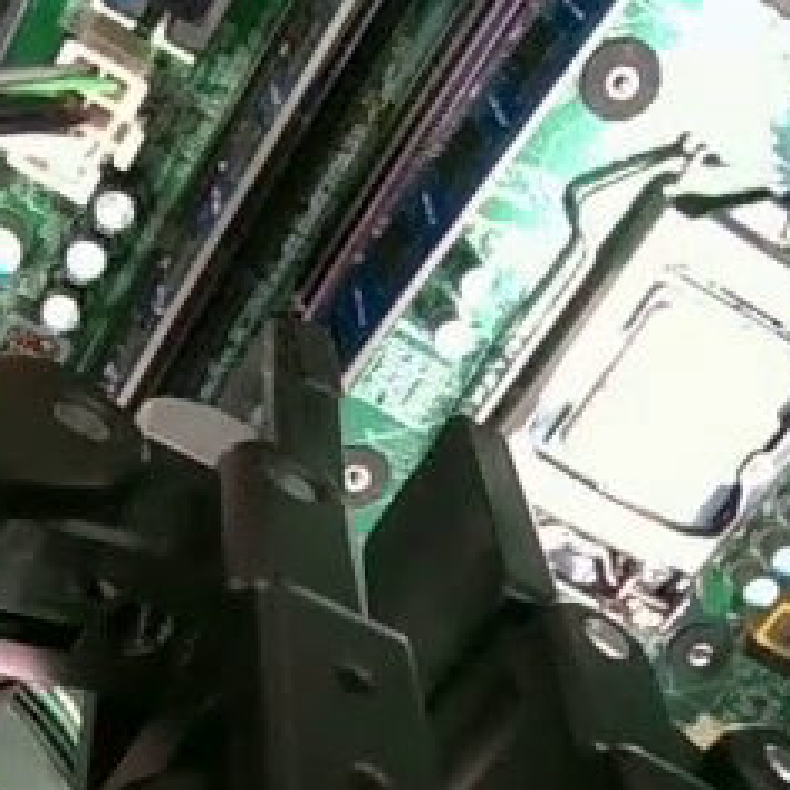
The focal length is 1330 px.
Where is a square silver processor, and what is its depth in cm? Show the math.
Pixel: (651, 423)
Edge pixels: (566, 523), (784, 255)
Span in pixels = √((784 - 566)² + (523 - 255)²) = 345 px
Actual span ≈ 5.4 cm
Depth = focal length · actual span / span in pixels = 1330 · 5.4 / 345 = 20.8 cm
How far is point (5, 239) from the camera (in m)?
0.194
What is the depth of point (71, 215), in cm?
19.4
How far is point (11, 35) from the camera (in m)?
0.192
